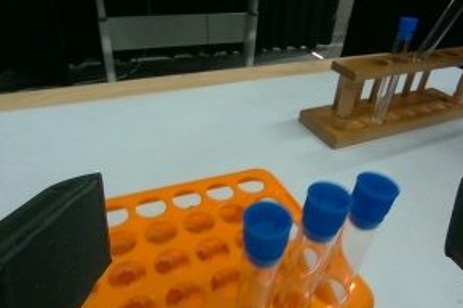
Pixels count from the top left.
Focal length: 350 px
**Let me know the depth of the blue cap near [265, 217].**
11.6 centimetres.

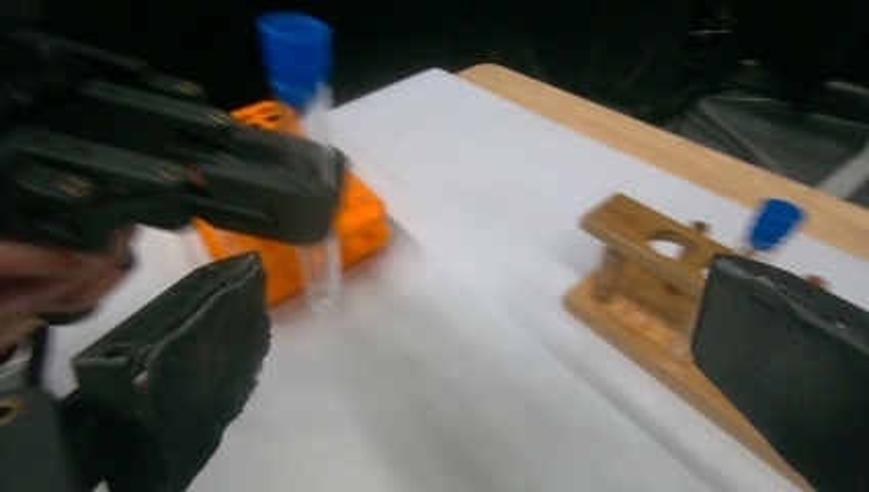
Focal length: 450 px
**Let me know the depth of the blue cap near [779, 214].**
18.6 centimetres.

